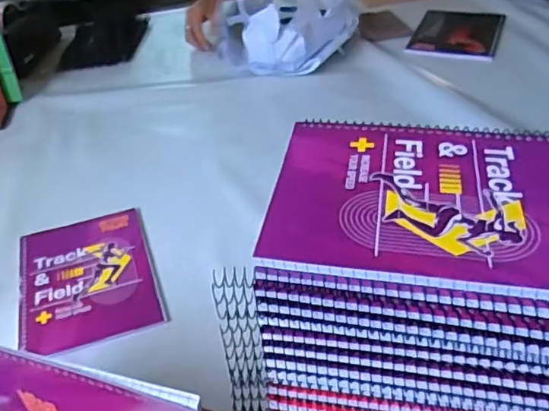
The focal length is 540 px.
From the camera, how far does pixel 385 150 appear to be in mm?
376

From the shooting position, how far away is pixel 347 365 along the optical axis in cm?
32.7

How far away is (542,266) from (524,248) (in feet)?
0.047

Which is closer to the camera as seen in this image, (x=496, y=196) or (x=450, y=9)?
(x=496, y=196)

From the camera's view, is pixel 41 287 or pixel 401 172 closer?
pixel 401 172

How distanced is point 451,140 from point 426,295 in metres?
0.141

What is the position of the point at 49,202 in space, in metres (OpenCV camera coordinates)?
(-0.324, -0.004, 0.745)

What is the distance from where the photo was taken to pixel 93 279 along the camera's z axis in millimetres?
586

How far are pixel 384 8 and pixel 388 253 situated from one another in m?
1.004

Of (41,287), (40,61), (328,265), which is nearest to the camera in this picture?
(328,265)

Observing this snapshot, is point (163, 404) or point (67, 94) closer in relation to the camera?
point (163, 404)

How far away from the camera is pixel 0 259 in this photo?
25.55 inches

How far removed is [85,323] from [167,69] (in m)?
0.640

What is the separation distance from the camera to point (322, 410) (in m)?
0.359

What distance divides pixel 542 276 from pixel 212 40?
2.896 ft

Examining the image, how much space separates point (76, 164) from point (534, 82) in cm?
71.7

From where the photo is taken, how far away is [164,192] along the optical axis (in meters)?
0.759

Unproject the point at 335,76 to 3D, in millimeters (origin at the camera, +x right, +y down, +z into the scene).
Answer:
(104, -224, 943)

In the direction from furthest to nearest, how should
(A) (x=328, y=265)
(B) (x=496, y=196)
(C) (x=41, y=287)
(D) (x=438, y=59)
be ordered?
(D) (x=438, y=59) > (C) (x=41, y=287) > (B) (x=496, y=196) > (A) (x=328, y=265)

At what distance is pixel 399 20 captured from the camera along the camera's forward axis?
3.658 feet

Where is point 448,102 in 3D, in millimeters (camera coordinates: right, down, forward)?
(273, -163, 881)

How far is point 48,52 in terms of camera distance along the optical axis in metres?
1.085

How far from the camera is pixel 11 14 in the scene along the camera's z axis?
100.8cm
